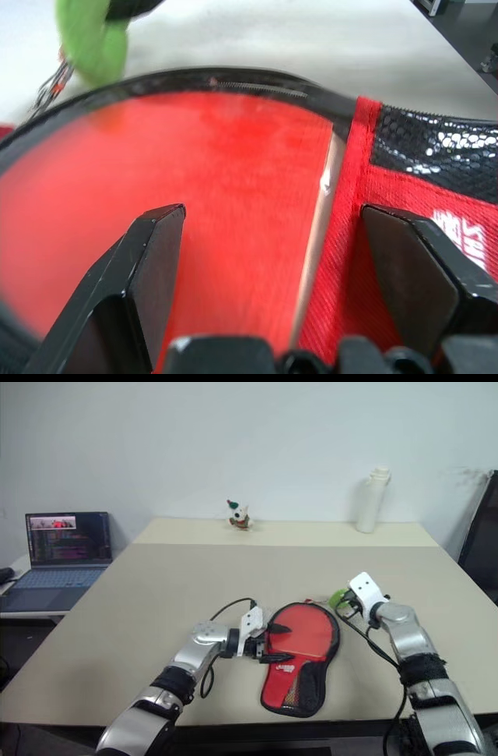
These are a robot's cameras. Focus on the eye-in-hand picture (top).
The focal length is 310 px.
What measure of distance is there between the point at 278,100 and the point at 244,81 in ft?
0.10

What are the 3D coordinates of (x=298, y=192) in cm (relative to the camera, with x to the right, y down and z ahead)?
(2.0, 0.1, 12.2)

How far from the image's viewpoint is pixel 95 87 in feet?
0.66

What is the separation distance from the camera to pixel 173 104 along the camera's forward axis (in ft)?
0.57

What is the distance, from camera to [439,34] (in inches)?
10.05

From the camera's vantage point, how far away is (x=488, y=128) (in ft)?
0.40

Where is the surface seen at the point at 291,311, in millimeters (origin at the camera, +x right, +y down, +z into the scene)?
(13, 37, 92)

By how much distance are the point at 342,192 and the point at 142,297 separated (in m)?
0.08

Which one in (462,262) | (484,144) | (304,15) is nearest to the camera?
(462,262)

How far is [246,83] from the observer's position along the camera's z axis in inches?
7.04

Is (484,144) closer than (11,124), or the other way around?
(484,144)

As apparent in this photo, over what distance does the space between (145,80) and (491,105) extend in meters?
0.21

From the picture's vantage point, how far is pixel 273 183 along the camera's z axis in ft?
0.41

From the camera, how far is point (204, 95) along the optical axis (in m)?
0.18

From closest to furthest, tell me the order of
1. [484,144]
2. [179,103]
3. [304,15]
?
[484,144] < [179,103] < [304,15]

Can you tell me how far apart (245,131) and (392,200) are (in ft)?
0.25

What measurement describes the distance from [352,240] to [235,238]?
41 millimetres

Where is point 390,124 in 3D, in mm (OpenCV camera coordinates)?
(61, -28, 129)

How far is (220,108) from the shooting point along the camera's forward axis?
16.8 cm

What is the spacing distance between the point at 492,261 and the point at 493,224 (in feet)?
0.05

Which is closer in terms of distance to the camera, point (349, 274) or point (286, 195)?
point (349, 274)

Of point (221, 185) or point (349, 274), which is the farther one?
point (221, 185)

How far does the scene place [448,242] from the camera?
0.07 metres
